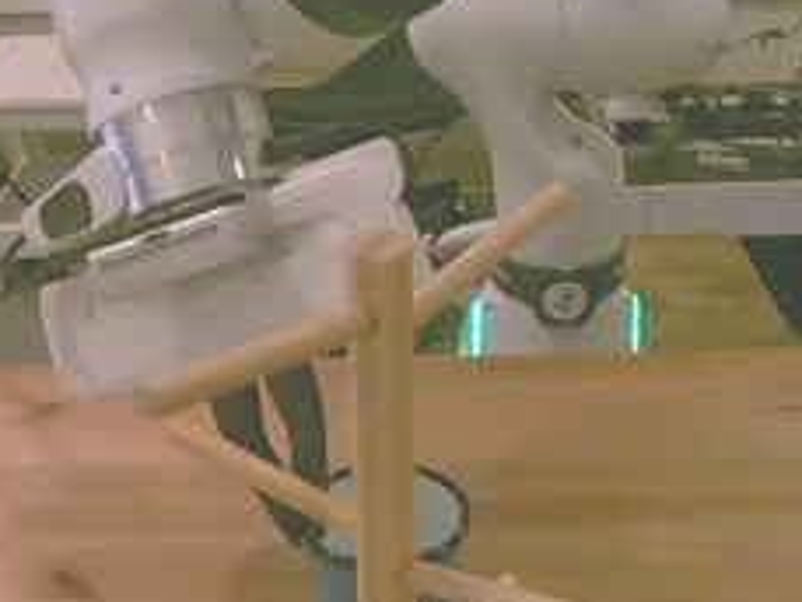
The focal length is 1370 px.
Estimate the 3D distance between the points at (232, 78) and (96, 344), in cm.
15.0
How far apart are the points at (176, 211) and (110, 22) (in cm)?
9.2
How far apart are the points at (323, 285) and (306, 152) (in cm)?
6.7
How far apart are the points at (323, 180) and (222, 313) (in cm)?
8.3
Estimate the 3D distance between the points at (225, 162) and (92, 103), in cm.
7.3
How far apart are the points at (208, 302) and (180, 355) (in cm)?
3.1
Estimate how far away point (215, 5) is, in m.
0.662
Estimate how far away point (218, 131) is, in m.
0.651
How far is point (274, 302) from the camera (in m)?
0.671
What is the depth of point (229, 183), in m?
0.662
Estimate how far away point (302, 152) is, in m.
0.670
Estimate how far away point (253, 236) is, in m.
0.671
